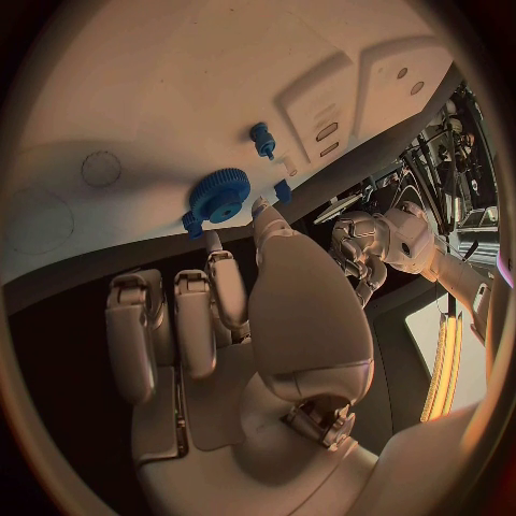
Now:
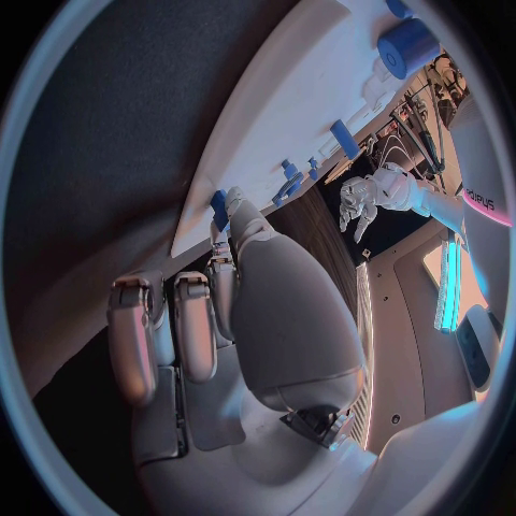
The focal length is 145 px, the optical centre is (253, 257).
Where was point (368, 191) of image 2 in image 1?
[376, 238]
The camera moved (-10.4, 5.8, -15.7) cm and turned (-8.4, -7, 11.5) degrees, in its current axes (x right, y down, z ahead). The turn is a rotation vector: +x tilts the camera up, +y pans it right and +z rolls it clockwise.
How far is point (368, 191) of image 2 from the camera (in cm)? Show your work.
Match in image 1: (376, 238)
Lens distortion: too large to triangulate
Estimated depth ≈ 30.1 cm
